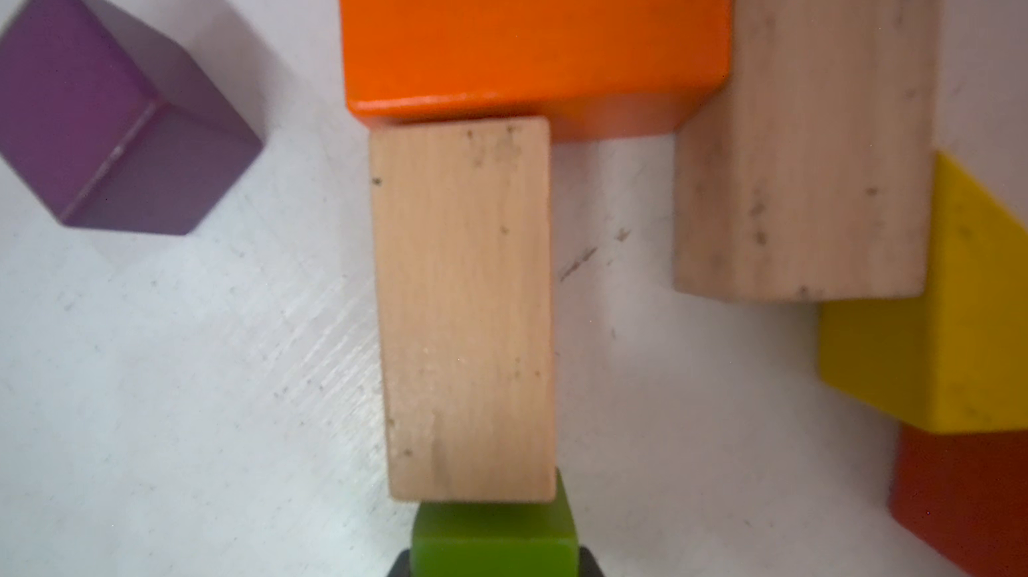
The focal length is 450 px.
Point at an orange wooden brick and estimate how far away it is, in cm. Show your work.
Pixel: (532, 18)
Opposite edges: (342, 31), (730, 31)
Size in the image = 730 − 342 = 388 px
Actual size ≈ 5.9 cm
Distance from the camera = focal length × actual size / size in the image = 450 × 5.9 / 388 = 6.8 cm
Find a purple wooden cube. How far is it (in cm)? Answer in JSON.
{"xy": [103, 107], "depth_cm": 7.6}
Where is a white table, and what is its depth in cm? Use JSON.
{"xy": [125, 440], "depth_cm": 11.3}
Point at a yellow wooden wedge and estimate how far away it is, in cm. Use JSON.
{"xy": [986, 341], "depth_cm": 6.8}
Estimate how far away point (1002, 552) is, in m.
0.07
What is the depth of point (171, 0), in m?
0.10
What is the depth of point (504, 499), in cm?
7.7
